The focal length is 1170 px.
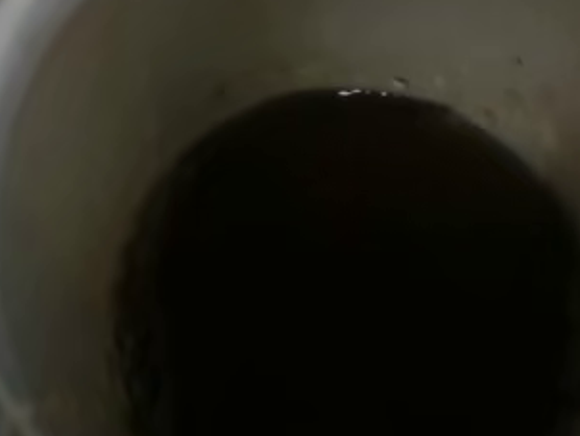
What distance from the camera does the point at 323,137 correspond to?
0.19m

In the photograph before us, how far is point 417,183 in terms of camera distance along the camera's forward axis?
186 millimetres

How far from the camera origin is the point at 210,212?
7.30 inches

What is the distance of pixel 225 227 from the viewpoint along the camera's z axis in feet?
0.61

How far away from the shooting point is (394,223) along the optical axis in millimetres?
186

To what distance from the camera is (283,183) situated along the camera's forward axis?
18.7 centimetres
